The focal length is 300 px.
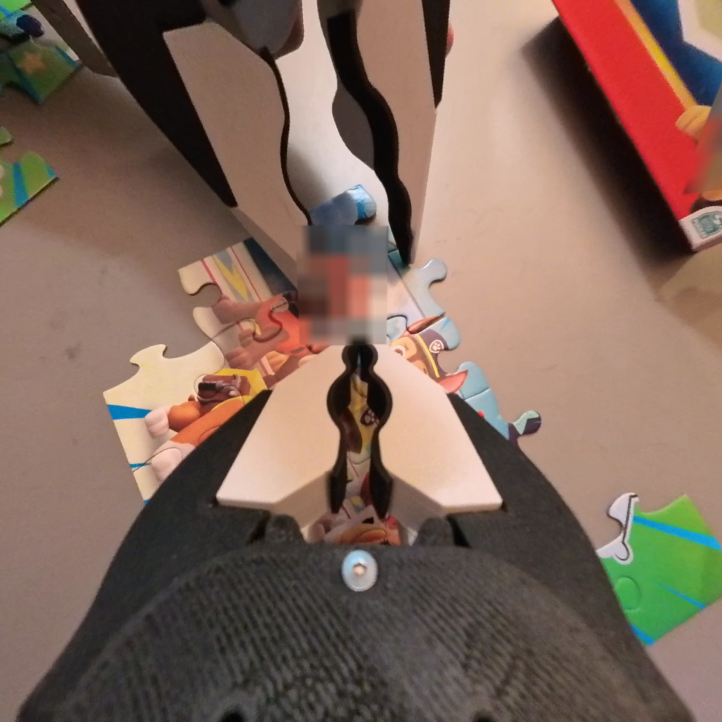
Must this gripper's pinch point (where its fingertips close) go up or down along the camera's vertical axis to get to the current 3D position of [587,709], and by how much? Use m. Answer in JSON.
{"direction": "down", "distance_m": 0.057}

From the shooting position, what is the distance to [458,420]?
8.4 cm

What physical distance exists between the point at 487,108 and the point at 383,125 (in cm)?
12.1

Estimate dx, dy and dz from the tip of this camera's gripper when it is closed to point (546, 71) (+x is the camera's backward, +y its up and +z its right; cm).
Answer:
(-3.9, 16.9, 11.8)

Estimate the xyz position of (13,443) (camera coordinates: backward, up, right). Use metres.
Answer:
(-0.146, -0.040, -0.168)

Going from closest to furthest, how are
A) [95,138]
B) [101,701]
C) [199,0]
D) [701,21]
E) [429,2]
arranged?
[101,701] < [199,0] < [429,2] < [701,21] < [95,138]

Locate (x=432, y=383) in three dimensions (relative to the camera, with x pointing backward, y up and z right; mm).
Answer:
(-98, -7, 23)

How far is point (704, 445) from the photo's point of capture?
154 millimetres

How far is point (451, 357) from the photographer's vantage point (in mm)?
160

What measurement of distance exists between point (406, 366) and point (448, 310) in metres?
0.071

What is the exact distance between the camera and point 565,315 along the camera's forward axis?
16.5 cm

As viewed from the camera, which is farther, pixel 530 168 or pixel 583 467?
pixel 530 168

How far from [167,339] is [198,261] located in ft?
0.148

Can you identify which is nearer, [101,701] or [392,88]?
[101,701]

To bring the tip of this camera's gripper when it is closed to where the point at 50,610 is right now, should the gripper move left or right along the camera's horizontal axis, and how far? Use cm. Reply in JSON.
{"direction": "left", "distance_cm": 13.8}

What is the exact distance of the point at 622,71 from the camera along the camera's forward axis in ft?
0.510

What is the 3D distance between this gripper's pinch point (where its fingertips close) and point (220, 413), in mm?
81

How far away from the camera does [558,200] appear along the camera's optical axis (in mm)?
177

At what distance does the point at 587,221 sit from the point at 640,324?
0.065 metres

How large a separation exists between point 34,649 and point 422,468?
196 millimetres

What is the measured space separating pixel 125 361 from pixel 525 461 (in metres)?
0.181

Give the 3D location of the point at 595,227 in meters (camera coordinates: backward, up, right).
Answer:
(-0.174, 0.077, 0.135)

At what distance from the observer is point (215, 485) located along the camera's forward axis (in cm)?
6.7

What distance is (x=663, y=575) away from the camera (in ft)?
0.468

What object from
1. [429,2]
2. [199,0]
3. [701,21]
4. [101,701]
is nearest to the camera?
[101,701]

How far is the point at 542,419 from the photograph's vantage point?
15.5 cm

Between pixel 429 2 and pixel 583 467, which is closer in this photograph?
pixel 429 2
